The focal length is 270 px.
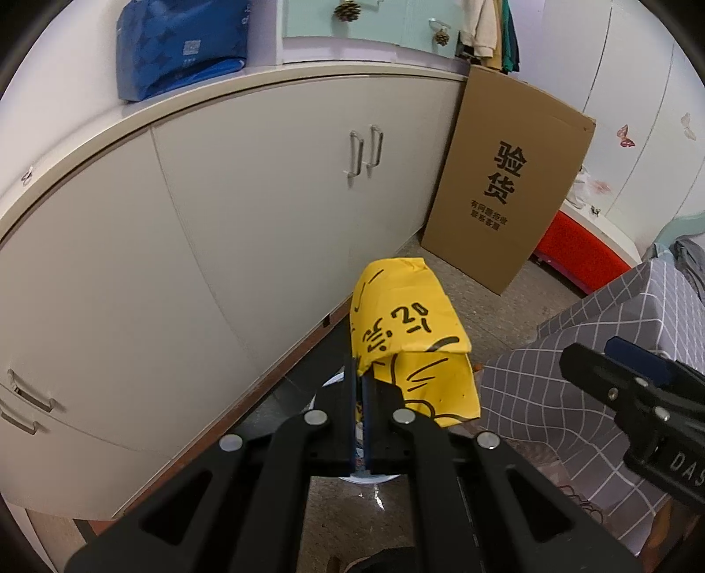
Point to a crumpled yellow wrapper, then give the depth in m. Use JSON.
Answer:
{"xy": [408, 348], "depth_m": 0.099}

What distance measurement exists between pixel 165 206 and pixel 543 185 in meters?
0.978

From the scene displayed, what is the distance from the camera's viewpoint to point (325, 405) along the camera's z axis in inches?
3.39

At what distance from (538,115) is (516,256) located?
545 mm

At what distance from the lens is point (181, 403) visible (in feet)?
1.526

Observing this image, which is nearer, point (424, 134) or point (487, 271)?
point (424, 134)

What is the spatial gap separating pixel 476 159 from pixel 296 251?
699 millimetres

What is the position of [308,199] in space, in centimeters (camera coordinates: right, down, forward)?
(-8.4, -17.4, 46.8)

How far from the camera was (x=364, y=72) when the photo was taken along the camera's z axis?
1.175 feet

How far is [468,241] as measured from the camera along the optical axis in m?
1.015

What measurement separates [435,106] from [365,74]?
0.357m

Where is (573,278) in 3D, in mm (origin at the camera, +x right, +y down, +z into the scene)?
(1136, -81, 1070)

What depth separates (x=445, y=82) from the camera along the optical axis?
22.36 inches

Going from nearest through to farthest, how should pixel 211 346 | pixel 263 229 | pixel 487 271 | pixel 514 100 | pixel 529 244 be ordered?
pixel 263 229 → pixel 211 346 → pixel 514 100 → pixel 529 244 → pixel 487 271

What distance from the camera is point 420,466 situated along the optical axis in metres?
0.055

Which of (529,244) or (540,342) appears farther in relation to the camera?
(529,244)

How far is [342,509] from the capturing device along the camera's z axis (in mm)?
567

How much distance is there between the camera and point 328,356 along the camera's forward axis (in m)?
0.861
